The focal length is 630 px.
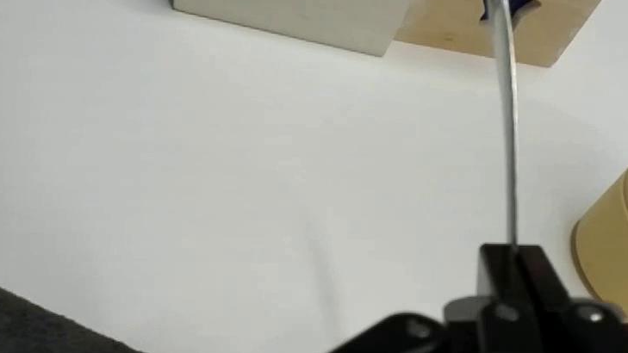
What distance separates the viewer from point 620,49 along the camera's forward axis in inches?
21.24

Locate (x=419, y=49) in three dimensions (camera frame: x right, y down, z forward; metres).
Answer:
(0.073, -0.088, 0.437)

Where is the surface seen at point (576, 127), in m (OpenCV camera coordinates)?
(0.189, -0.036, 0.439)

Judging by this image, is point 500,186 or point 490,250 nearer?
point 490,250

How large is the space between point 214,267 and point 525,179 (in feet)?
0.679

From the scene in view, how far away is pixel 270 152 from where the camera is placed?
33.3 centimetres

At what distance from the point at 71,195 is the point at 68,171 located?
0.042 feet

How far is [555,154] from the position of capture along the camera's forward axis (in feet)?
1.343

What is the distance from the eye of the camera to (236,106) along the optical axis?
1.140 feet

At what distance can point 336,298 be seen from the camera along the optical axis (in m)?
0.287

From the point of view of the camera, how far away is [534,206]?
369 millimetres

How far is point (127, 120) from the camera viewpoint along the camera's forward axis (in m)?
0.319

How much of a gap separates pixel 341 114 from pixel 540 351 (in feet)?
0.895

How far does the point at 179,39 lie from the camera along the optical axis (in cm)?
36.8

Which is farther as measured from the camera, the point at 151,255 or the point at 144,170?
the point at 144,170

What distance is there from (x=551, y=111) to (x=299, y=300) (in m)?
0.260

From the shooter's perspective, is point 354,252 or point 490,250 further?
point 354,252

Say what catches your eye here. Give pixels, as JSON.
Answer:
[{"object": "silver spoon", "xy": [512, 128]}]
